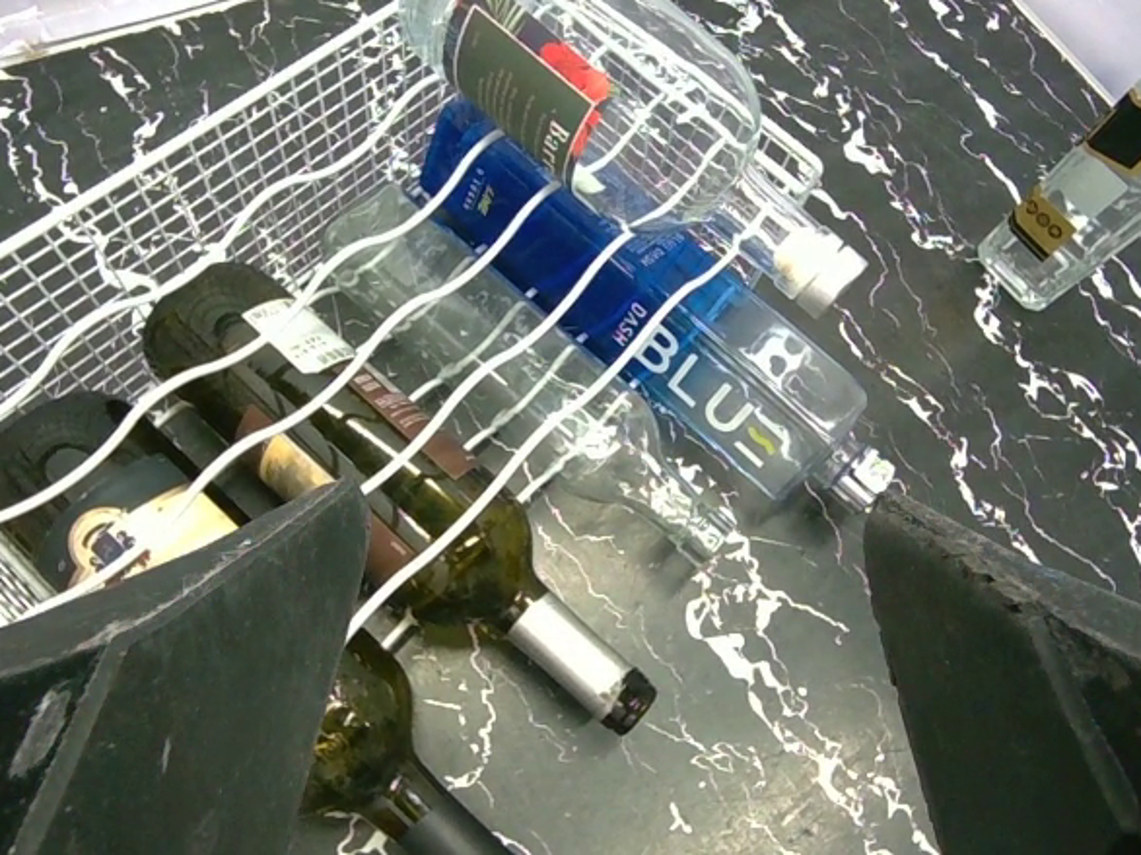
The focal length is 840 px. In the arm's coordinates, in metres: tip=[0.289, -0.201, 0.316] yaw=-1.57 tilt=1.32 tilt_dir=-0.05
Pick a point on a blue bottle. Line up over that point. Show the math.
Blue bottle: at (731, 368)
Spot straight below the gripper: (494, 684)
Error right in the image ~ 0.105 m
Error up in the image ~ 0.149 m
Image right, in the arm's axes = (cos(yaw), sin(yaw)) = (cos(-1.57), sin(-1.57)) = (0.001, -1.000)
Image up, in the arm's axes = (-sin(yaw), cos(yaw)) = (1.000, 0.001)
Move = error right * image right + error up * image up = 0.105 * (0.001, -1.000) + 0.149 * (1.000, 0.001) = (0.149, -0.105) m
Goal = tip + move = (0.289, -0.201) + (0.149, -0.105) = (0.438, -0.306) m
Length of the move = sqrt(0.149**2 + (-0.105)**2) = 0.182 m
Lined up before the move (within 0.02 m)? 0.182 >= 0.02, so no
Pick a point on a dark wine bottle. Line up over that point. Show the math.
Dark wine bottle: at (372, 778)
Spot straight below the gripper: (494, 684)
Error right in the image ~ -0.050 m
Error up in the image ~ -0.044 m
Image right, in the arm's axes = (cos(yaw), sin(yaw)) = (cos(-1.57), sin(-1.57)) = (0.001, -1.000)
Image up, in the arm's axes = (-sin(yaw), cos(yaw)) = (1.000, 0.001)
Move = error right * image right + error up * image up = -0.050 * (0.001, -1.000) + (-0.044) * (1.000, 0.001) = (-0.044, 0.050) m
Goal = tip + move = (0.289, -0.201) + (-0.044, 0.050) = (0.245, -0.151) m
Length of the move = sqrt((-0.044)**2 + 0.050**2) = 0.067 m
Lined up before the move (within 0.02 m)? 0.067 >= 0.02, so no
